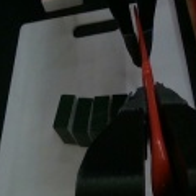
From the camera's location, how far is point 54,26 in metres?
0.478

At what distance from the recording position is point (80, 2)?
19.01 inches

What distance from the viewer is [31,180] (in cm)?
35.7

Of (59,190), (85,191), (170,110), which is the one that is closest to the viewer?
(85,191)

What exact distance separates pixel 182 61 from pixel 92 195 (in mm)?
340

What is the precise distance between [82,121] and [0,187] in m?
0.127

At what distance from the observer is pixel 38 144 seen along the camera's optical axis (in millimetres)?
378

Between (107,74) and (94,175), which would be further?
(107,74)

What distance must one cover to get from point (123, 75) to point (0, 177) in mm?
197

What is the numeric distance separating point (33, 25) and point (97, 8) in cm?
12.0

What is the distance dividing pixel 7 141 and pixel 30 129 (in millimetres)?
33

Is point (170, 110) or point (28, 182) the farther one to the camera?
point (28, 182)

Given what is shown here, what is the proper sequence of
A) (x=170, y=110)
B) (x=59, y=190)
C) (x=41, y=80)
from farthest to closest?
(x=41, y=80), (x=59, y=190), (x=170, y=110)

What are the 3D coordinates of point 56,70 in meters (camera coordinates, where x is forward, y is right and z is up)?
(0.431, -0.066, 0.033)

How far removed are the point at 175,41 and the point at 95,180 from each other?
36.1cm

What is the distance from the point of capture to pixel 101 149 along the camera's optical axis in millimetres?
85

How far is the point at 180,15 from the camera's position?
16.80 inches

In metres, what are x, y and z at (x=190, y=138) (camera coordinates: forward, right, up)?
(0.084, 0.031, -0.010)

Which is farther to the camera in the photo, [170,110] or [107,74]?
[107,74]

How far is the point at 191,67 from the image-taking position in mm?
375

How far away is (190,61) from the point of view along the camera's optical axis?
0.381 metres

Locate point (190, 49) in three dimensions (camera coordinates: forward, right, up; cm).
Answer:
(39.1, 14.7, 5.7)

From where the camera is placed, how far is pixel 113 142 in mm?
87
